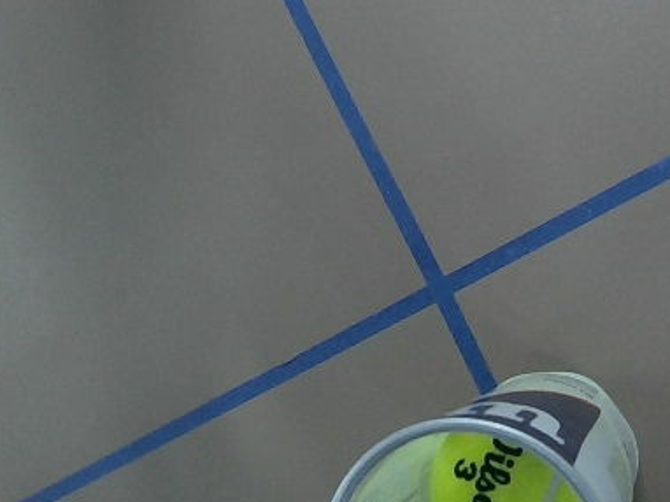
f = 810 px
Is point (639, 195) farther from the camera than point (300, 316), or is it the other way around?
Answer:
point (300, 316)
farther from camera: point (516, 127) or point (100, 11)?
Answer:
point (100, 11)
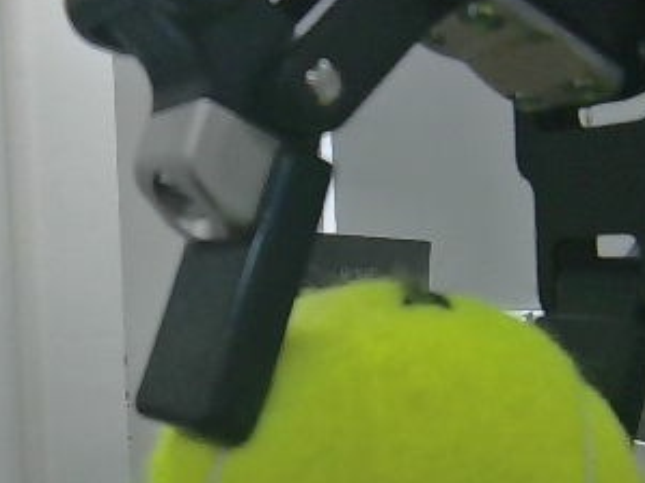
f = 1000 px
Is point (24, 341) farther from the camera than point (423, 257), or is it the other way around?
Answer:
point (24, 341)
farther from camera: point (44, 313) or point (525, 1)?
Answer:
point (44, 313)
